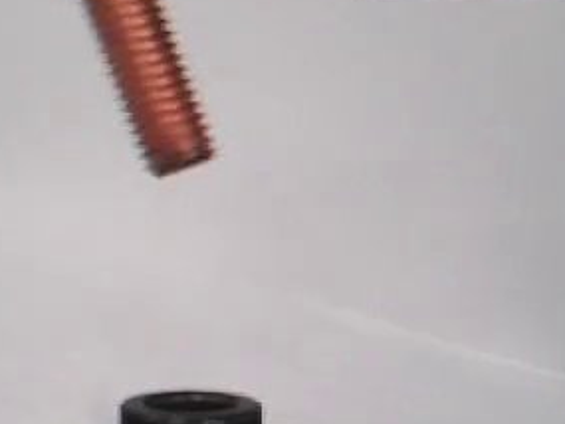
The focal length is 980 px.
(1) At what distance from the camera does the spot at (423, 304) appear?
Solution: Approximately 74.6cm
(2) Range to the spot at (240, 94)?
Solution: Approximately 73.3cm
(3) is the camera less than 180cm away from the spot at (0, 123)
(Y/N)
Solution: Y
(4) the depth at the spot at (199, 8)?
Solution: Approximately 72.1cm
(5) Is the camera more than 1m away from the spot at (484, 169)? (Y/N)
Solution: N
